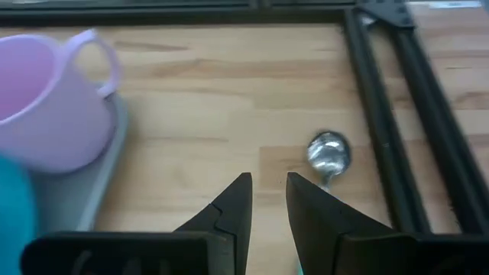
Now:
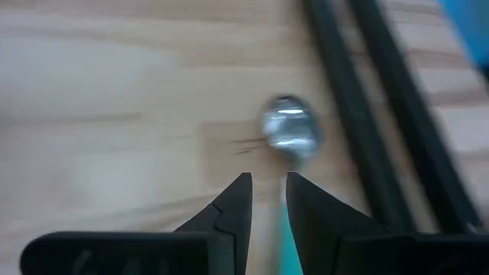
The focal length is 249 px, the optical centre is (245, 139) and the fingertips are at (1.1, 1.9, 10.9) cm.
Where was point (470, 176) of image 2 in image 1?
out of view
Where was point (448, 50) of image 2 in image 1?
out of view
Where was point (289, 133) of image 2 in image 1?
[325, 156]
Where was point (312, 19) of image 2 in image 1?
[357, 72]
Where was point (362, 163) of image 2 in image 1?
[385, 181]
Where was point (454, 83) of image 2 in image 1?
out of view
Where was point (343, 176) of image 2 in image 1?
[371, 193]
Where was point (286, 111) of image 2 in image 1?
[325, 141]
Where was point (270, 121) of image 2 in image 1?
[311, 147]
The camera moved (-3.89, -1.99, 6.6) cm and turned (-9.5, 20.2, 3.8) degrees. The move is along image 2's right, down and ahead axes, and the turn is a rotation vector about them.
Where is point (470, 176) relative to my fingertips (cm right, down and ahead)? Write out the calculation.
In image 1: out of view, so can't triangulate
Depth ≈ 18.9 cm
Right of the camera ≈ 17.4 cm
Down from the camera ≈ 2.8 cm
Offset = (right, down, depth) - fingertips = (17.4, 2.8, 18.9) - (1.1, 1.9, 10.9) = (16.3, 0.9, 8.0) cm
Between the fingers? no
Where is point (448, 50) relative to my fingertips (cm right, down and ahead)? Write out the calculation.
In image 1: out of view, so can't triangulate
Depth ≈ 24.4 cm
Right of the camera ≈ 20.3 cm
Down from the camera ≈ -8.9 cm
Offset = (right, down, depth) - fingertips = (20.3, -8.9, 24.4) - (1.1, 1.9, 10.9) = (19.2, -10.8, 13.5) cm
Between the fingers? no
